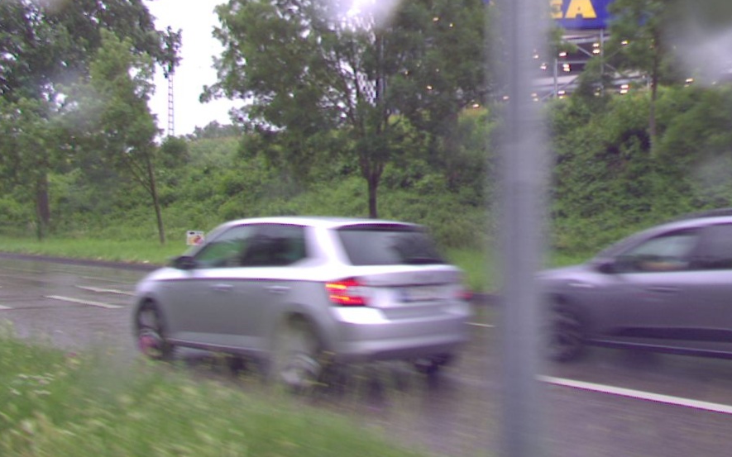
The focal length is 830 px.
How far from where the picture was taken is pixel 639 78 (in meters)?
26.1

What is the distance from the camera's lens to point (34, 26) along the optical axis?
2174 inches

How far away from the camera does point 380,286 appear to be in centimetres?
629

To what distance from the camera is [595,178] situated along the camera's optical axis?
90.9 ft

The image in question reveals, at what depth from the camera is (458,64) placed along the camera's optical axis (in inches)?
924

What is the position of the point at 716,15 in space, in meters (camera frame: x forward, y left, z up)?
(12.20, -5.51, 3.27)

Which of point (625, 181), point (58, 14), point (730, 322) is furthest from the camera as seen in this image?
point (58, 14)

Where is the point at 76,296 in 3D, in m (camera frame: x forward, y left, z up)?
(17.96, 5.72, -1.31)

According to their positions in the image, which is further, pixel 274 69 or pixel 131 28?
pixel 131 28

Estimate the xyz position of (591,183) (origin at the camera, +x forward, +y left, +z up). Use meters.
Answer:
(27.81, -7.85, 1.49)

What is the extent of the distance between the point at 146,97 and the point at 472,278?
31702 mm

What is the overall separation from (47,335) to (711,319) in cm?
829

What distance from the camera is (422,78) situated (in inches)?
909

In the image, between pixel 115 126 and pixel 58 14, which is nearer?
pixel 115 126

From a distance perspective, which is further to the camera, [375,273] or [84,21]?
[84,21]

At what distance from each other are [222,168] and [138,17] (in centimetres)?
1311

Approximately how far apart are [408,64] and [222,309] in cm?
1926

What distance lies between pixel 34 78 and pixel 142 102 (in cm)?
2446

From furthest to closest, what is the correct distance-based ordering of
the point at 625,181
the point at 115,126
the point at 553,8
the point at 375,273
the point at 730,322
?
1. the point at 115,126
2. the point at 625,181
3. the point at 730,322
4. the point at 375,273
5. the point at 553,8

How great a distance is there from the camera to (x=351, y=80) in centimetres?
2502

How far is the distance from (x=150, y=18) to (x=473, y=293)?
179 ft

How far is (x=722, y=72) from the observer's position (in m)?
13.5

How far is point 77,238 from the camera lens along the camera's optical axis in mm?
49703
